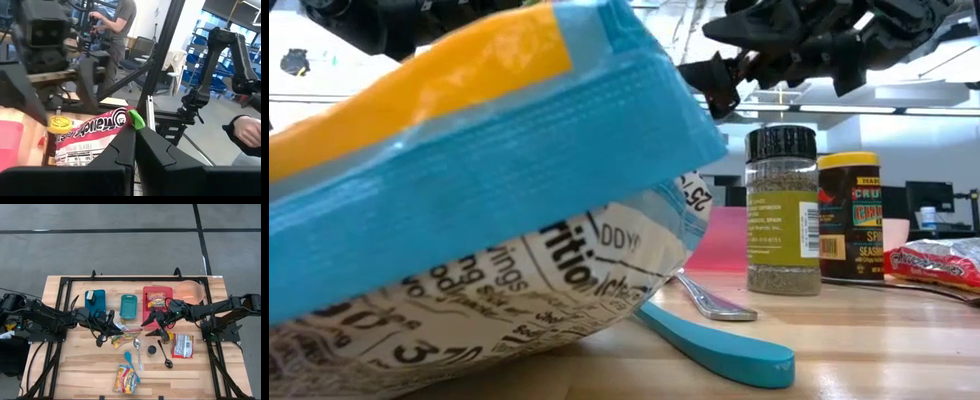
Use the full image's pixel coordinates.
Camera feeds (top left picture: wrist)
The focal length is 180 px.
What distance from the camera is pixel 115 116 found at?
0.377 feet

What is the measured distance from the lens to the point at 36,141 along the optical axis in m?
0.42

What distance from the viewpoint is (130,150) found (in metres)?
0.07

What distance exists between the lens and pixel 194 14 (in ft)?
12.00

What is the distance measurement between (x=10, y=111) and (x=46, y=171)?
57.6 centimetres

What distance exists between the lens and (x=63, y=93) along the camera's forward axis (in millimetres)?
655

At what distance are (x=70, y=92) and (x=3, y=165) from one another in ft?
1.33

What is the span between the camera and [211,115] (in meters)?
3.77

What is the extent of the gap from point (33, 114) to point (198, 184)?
0.615 feet

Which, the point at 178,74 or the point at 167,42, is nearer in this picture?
the point at 167,42

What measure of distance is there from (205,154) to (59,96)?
2.18 meters

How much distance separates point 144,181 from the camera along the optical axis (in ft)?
0.27

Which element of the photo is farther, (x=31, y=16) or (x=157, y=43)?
(x=157, y=43)

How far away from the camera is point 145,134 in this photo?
0.284ft

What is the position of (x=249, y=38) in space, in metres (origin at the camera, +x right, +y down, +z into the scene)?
(3.064, -1.519, 4.699)

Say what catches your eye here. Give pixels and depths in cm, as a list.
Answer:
- packet [91,133]: 12.3 cm

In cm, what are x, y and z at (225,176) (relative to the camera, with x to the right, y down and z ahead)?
(1.9, 1.6, 3.7)

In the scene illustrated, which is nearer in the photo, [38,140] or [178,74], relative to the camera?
[38,140]
